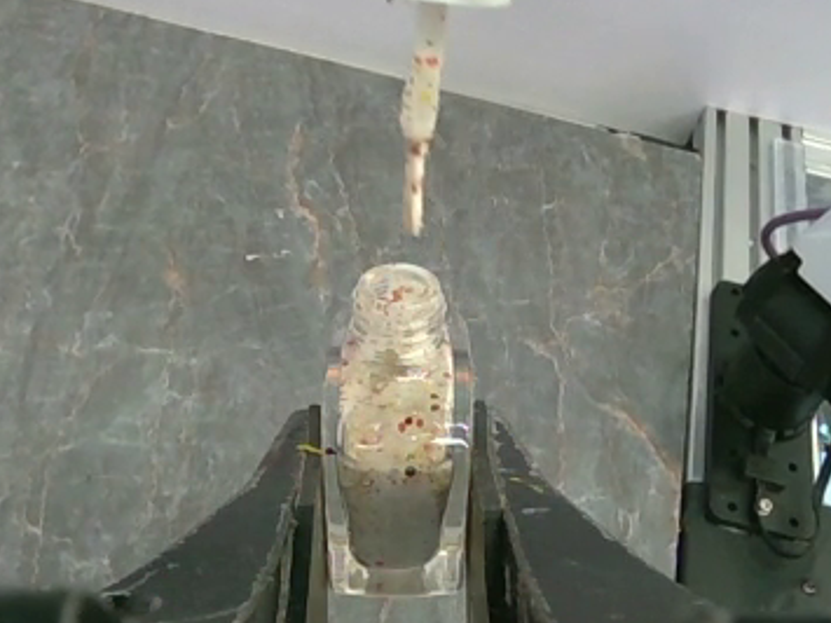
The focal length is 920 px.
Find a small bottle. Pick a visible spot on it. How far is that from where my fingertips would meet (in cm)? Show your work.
Where the fingertips would meet: pixel (405, 429), depth ~ 14.9 cm
Small bottle: pixel (399, 364), depth ~ 12.2 cm
Ahead = object depth - fingertip depth = 12.2 - 14.9 = -2.7 cm
Right of the fingertips ~ -0.1 cm
Down from the fingertips ~ -1.2 cm
Straight-line distance = sqrt(ahead**2 + right**2 + down**2) = sqrt((-2.7)**2 + (-0.1)**2 + (-1.2)**2) = 3.0 cm
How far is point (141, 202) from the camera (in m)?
0.686
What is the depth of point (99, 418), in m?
0.576
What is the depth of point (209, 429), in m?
0.581
